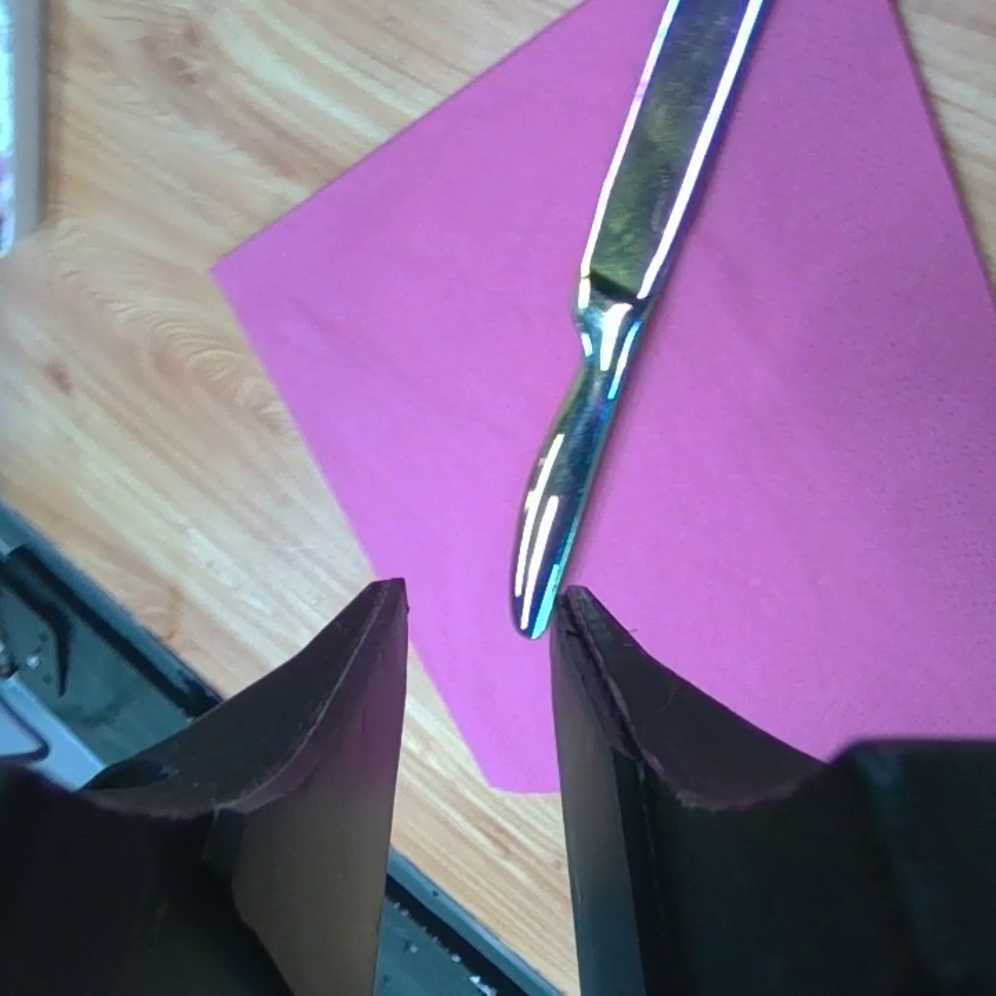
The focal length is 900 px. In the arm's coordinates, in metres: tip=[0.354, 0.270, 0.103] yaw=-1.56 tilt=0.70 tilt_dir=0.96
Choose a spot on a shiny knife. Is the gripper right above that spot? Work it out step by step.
Shiny knife: at (695, 53)
Going straight down, the gripper lands at: (678, 424)
Offset right in the picture ≈ -0.001 m
Offset up in the picture ≈ 0.079 m
Picture right, in the arm's axes = (cos(yaw), sin(yaw)) = (cos(-1.56), sin(-1.56)) = (0.011, -1.000)
Picture up, in the arm's axes = (-sin(yaw), cos(yaw)) = (1.000, 0.011)
Move = offset right × picture right + offset up × picture up = -0.001 × (0.011, -1.000) + 0.079 × (1.000, 0.011) = (0.079, 0.002) m
New position = tip + move = (0.354, 0.270) + (0.079, 0.002) = (0.433, 0.272) m
Distance to move = √(0.079² + 0.002²) = 0.079 m
Lined up (within 0.02 m)? 0.079 ≥ 0.02, so no
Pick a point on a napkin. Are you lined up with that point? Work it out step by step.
Napkin: at (830, 551)
Going straight down, the gripper lands at: (678, 424)
Offset right in the picture ≈ 0.039 m
Offset up in the picture ≈ -0.022 m
Picture right, in the arm's axes = (cos(yaw), sin(yaw)) = (cos(-1.56), sin(-1.56)) = (0.011, -1.000)
Picture up, in the arm's axes = (-sin(yaw), cos(yaw)) = (1.000, 0.011)
Move = offset right × picture right + offset up × picture up = 0.039 × (0.011, -1.000) + (-0.022) × (1.000, 0.011) = (-0.022, -0.039) m
New position = tip + move = (0.354, 0.270) + (-0.022, -0.039) = (0.332, 0.231) m
Distance to move = √((-0.022)² + (-0.039)²) = 0.045 m
Lined up (within 0.02 m)? 0.045 ≥ 0.02, so no
